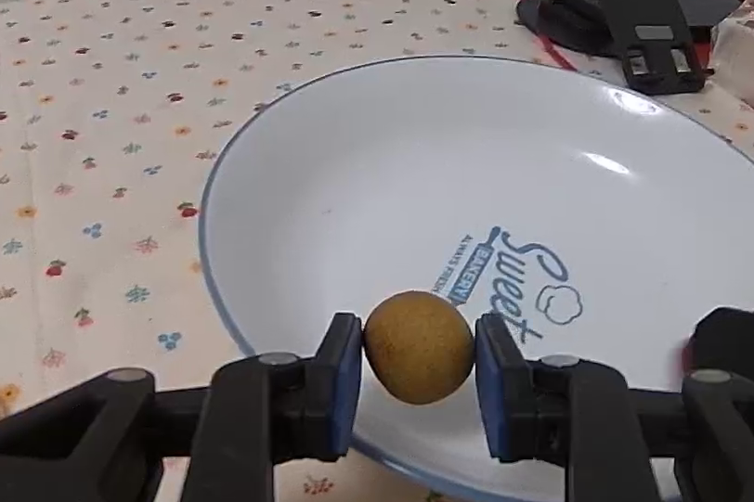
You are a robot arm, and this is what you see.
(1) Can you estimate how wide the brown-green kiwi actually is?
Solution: 2.3cm
